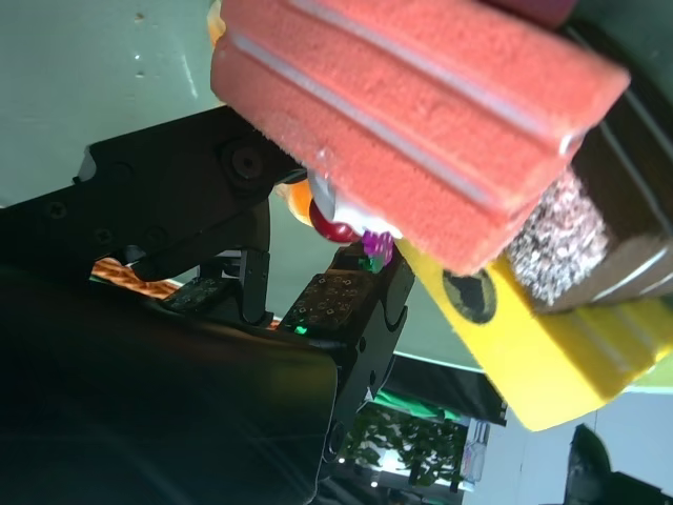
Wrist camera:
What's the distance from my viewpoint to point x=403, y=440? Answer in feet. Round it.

Its depth is about 13 ft.

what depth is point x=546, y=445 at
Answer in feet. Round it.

It's roughly 7 ft from the lens.

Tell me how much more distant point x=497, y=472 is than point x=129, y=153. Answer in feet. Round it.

It's 7 ft farther away.

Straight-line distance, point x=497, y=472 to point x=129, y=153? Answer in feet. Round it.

Just about 9 ft.

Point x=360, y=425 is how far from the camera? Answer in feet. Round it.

I'd estimate 12 ft.

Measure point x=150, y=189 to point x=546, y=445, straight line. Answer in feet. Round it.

Just about 8 ft.

